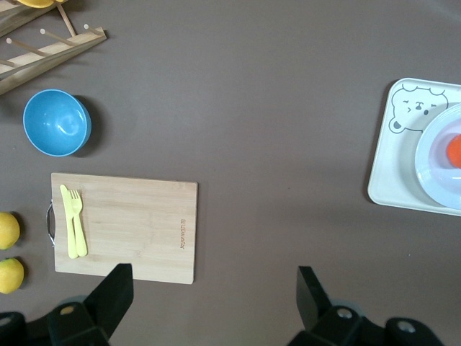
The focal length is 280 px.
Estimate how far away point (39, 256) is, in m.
0.665
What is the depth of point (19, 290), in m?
0.681
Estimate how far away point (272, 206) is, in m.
0.620
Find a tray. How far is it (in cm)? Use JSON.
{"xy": [403, 159], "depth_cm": 58.9}
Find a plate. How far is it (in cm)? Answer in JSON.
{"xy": [436, 162], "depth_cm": 58.8}
